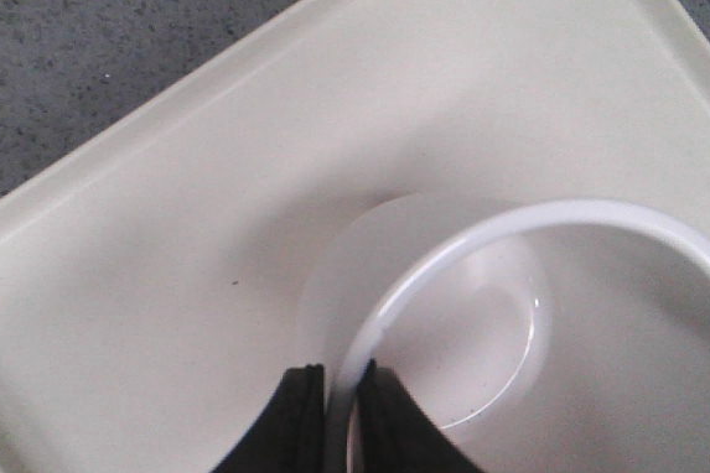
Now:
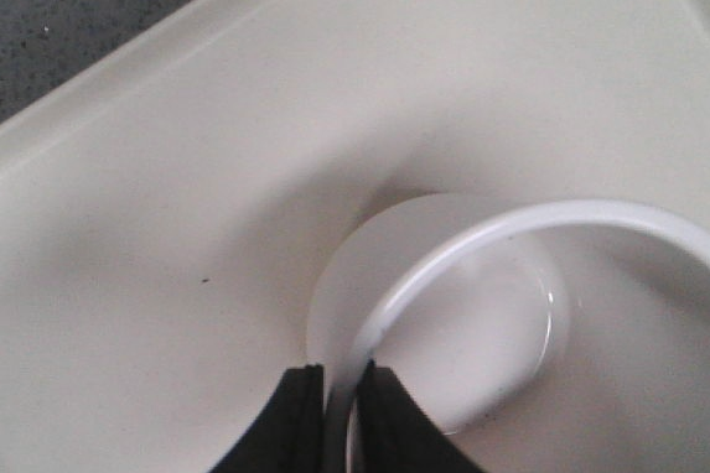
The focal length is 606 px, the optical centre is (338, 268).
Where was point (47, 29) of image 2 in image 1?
[108, 75]
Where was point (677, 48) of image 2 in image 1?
[650, 75]
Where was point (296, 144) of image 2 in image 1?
[313, 164]
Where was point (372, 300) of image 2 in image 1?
moved
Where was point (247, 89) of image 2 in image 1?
[271, 120]
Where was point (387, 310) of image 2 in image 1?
moved
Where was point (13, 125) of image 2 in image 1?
[79, 152]
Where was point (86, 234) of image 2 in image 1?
[136, 243]
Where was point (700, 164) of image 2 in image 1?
[678, 175]
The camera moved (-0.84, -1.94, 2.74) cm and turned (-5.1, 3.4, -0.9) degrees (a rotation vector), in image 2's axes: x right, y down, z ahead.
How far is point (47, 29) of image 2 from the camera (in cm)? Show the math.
Match in image 1: (108, 75)
Lens distortion: small
Without the rotation = (108, 75) rotated by (5.1, -3.4, 0.9) degrees = (61, 4)
Shift in y = 4 - 29 = -25 px
Pixels from centre = 4 - 268 = -264 px
Depth = (focal length · move down - pixels from centre · move ahead) / shift = (606 · (-1.94) - (-264) · 2.74) / (-25) = (-1175.64 - (-723.36)) / (-25) = -452.28 / (-25) = 18.1 cm
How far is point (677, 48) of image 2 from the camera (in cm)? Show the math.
Match in image 1: (650, 75)
Lens distortion: small
Without the rotation = (650, 75) rotated by (5.1, -3.4, 0.9) degrees = (618, 25)
Shift in x = 618 - 677 = -59 px
Pixels from centre = 618 - 338 = 280 px
Depth = (focal length · move right - pixels from centre · move ahead) / shift = (606 · (-0.84) - 280 · 2.74) / (-59) = (-509.04 - 767.2) / (-59) = -1276.24 / (-59) = 21.6 cm
